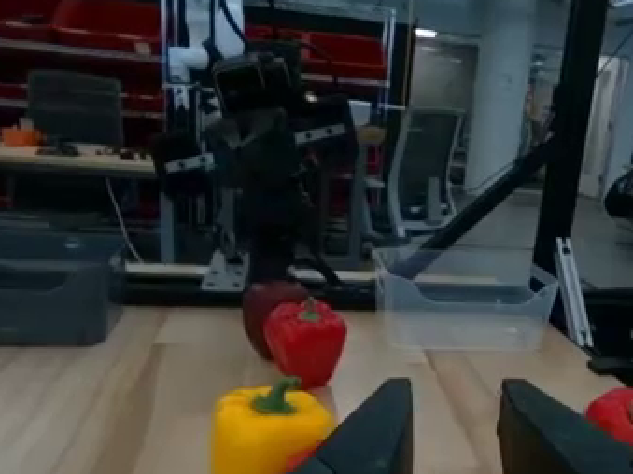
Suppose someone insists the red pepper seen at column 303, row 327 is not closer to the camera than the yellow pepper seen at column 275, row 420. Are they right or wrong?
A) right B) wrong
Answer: A)
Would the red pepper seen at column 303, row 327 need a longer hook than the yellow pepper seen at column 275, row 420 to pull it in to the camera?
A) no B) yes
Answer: B)
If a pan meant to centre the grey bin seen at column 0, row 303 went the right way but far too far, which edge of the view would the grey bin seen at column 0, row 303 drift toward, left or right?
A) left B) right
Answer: B)
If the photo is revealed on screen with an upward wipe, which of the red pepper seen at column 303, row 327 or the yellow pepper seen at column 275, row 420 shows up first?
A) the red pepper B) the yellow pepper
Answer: B)
